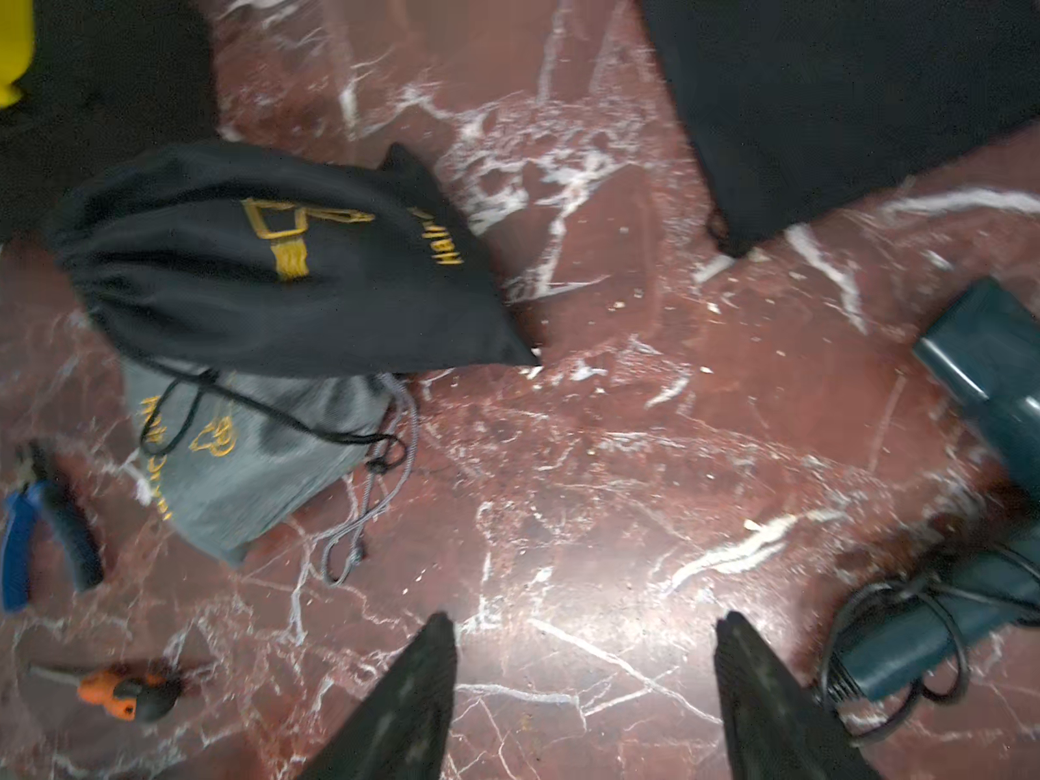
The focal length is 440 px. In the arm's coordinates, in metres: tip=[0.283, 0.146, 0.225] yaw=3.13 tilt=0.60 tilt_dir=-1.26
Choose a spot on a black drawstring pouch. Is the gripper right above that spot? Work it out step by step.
Black drawstring pouch: pixel (829, 99)
Going straight down, the gripper lands at: (650, 493)
Offset right in the image: about 0.119 m
Offset up in the image: about 0.242 m
Image right, in the arm's axes = (cos(yaw), sin(yaw)) = (cos(3.13), sin(3.13)) = (-1.000, 0.012)
Image up, in the arm's axes = (-sin(yaw), cos(yaw)) = (-0.012, -1.000)
Move = offset right * image right + offset up * image up = 0.119 * (-1.000, 0.012) + 0.242 * (-0.012, -1.000) = (-0.122, -0.241) m
New position = tip + move = (0.283, 0.146) + (-0.122, -0.241) = (0.161, -0.095) m
Length of the move = sqrt((-0.122)^2 + (-0.241)^2) = 0.270 m
Lined up (within 0.02 m)? 0.270 >= 0.02, so no
